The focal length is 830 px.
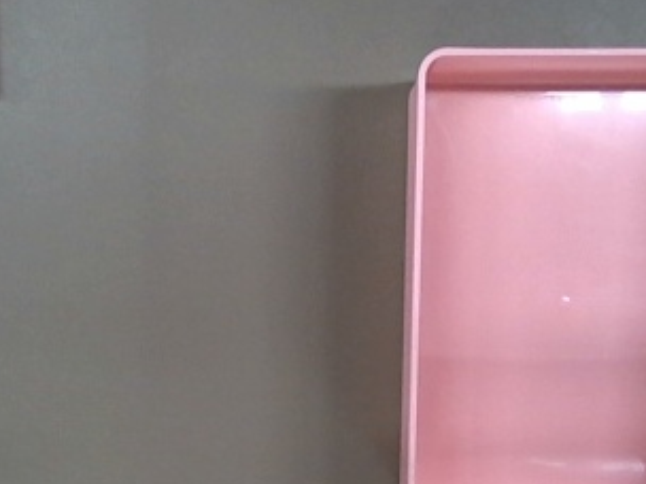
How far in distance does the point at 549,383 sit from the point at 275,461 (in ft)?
0.673

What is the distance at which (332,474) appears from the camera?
23.18 inches

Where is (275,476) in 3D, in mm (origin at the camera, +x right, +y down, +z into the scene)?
(-35, 172, 587)

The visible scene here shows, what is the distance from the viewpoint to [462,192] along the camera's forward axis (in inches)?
22.41

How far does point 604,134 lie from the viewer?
1.868ft

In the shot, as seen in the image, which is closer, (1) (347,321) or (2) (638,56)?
(2) (638,56)

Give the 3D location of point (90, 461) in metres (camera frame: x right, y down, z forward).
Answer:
(-0.170, 0.160, 0.580)

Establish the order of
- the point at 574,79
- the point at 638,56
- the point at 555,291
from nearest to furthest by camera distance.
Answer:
1. the point at 638,56
2. the point at 574,79
3. the point at 555,291

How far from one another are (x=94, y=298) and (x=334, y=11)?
25.2 cm

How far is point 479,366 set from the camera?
0.583 metres

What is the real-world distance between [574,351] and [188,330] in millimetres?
274

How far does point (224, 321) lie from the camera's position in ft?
1.881

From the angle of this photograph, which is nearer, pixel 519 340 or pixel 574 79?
pixel 574 79

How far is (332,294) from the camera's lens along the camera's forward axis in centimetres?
57.5

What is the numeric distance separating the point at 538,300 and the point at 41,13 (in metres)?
0.386

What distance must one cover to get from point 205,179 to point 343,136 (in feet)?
0.319

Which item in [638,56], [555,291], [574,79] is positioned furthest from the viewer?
[555,291]

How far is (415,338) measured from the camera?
48.0 centimetres

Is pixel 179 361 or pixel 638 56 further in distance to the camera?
pixel 179 361

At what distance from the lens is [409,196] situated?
552 mm

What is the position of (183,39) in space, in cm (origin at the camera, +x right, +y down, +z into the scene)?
(-9.2, -13.2, 55.2)

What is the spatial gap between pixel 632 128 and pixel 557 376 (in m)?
0.177

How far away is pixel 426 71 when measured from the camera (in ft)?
1.513
